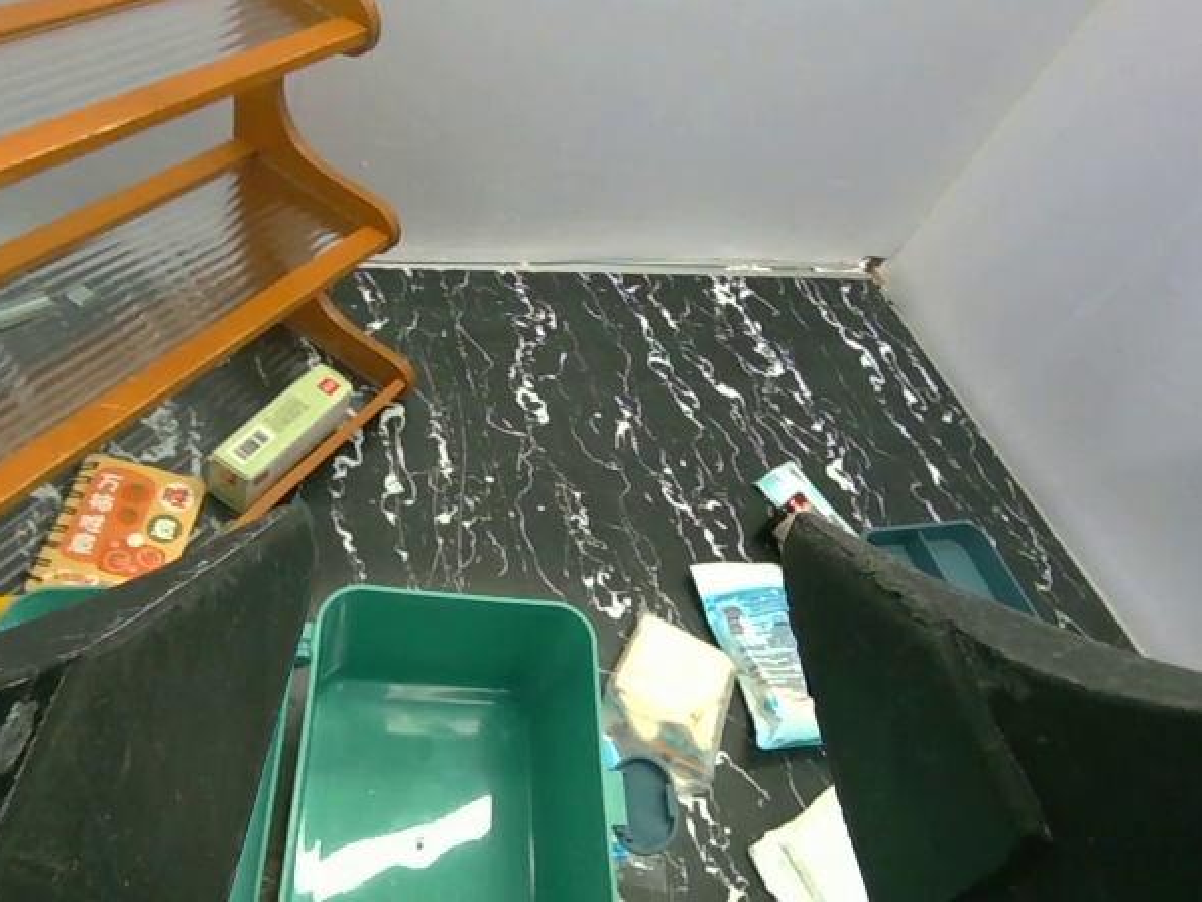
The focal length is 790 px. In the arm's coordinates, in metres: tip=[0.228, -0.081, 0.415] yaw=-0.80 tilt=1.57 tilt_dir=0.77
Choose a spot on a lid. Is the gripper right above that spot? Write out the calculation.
Lid: pixel (646, 832)
Going straight down, the gripper lands at: (323, 892)
Gap right in the picture ~ 0.152 m
Gap up in the picture ~ 0.021 m
Picture right, in the arm's axes = (cos(yaw), sin(yaw)) = (cos(-0.80), sin(-0.80)) = (0.697, -0.717)
Picture up, in the arm's axes = (-sin(yaw), cos(yaw)) = (0.717, 0.697)
Move = gap right * picture right + gap up * picture up = 0.152 * (0.697, -0.717) + 0.021 * (0.717, 0.697) = (0.121, -0.094) m
Goal = tip + move = (0.228, -0.081) + (0.121, -0.094) = (0.349, -0.175) m
Distance to move = sqrt(0.121**2 + (-0.094)**2) = 0.153 m
Lined up (within 0.02 m)? 0.153 >= 0.02, so no
